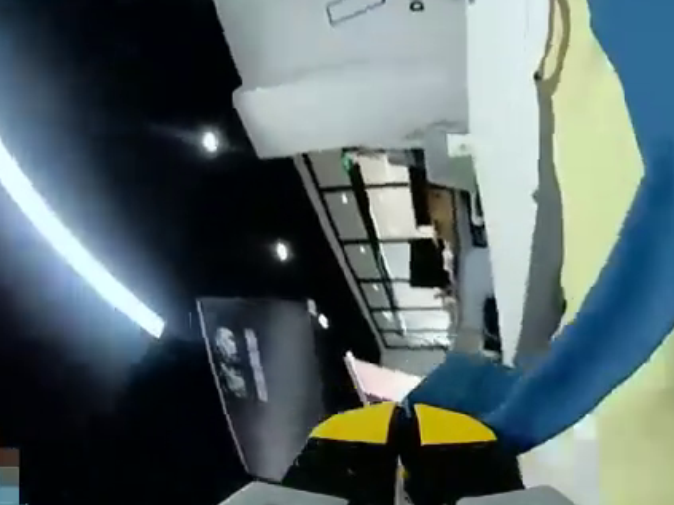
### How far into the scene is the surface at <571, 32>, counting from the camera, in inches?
6.6 inches, roughly.

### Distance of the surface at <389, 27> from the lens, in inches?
Looks like 74.2 inches.

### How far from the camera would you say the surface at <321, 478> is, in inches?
About 2.6 inches.

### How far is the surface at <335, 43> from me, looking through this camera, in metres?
The surface at <335, 43> sits about 2.013 metres away.

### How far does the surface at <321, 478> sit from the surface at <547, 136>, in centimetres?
It comes to 28.9 centimetres.

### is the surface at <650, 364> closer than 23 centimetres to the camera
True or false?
true

